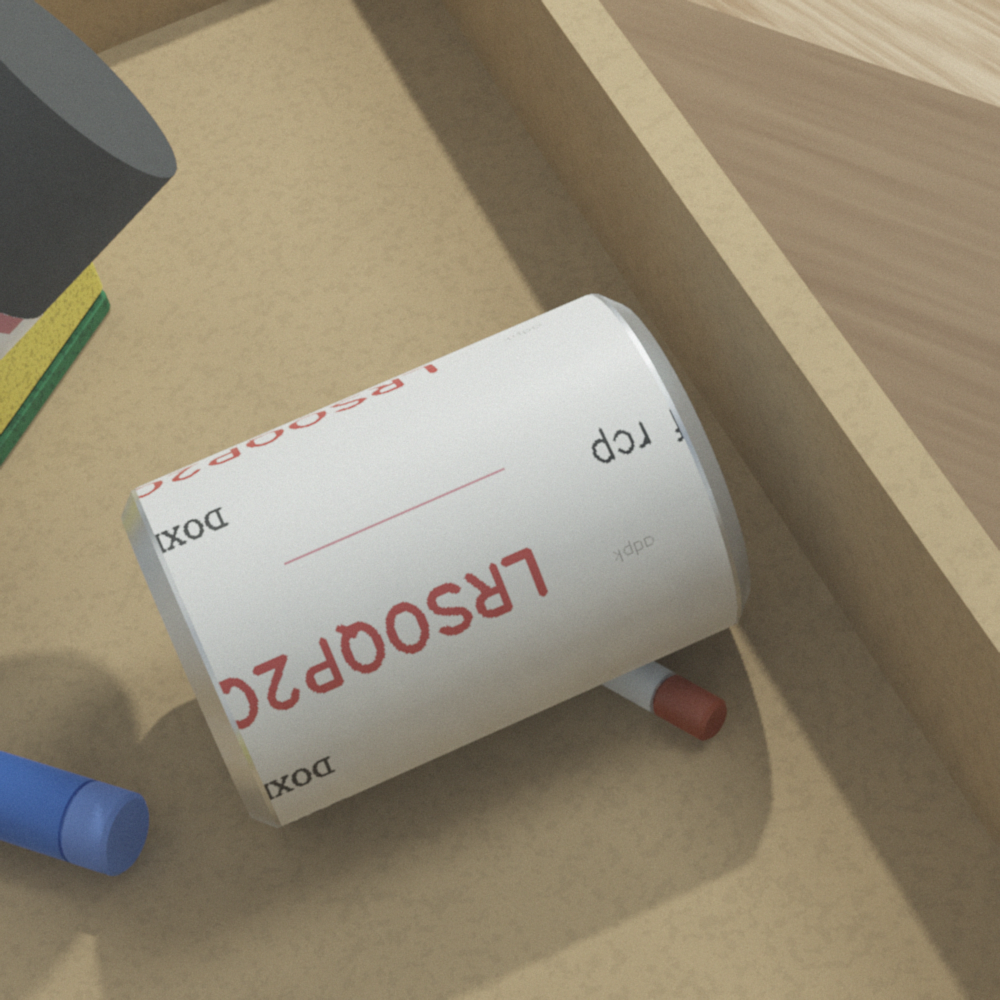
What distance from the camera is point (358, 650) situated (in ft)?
1.649

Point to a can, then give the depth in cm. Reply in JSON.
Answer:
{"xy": [441, 556], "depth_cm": 50.4}

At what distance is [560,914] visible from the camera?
0.525 meters

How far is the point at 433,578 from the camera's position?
0.503m

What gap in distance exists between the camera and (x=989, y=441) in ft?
1.920

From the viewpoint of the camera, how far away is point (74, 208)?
51.0 cm

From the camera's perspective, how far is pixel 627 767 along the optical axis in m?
0.544

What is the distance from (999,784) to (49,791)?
0.192 metres

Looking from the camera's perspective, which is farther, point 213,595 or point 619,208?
point 619,208

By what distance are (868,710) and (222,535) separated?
13.8 cm

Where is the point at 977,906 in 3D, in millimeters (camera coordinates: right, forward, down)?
(92, 509, 78)

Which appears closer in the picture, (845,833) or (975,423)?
(845,833)

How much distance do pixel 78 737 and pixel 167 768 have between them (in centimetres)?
2.3

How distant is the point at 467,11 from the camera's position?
683mm

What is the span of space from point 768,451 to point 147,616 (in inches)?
5.66

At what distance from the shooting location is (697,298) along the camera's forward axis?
0.568 metres

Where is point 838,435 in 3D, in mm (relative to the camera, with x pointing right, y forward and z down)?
(64, 502, -12)

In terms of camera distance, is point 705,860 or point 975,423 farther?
point 975,423
